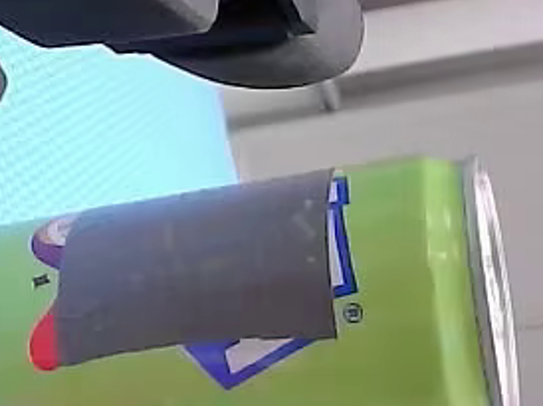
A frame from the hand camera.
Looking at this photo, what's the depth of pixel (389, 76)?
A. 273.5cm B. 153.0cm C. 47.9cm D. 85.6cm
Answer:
A.
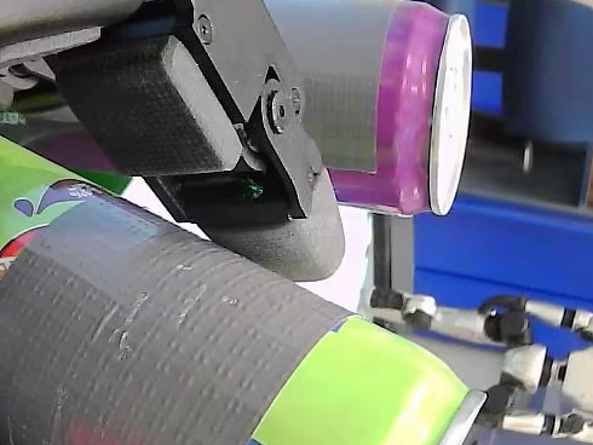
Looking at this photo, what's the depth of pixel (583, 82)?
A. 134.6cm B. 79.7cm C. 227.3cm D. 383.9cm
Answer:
C.
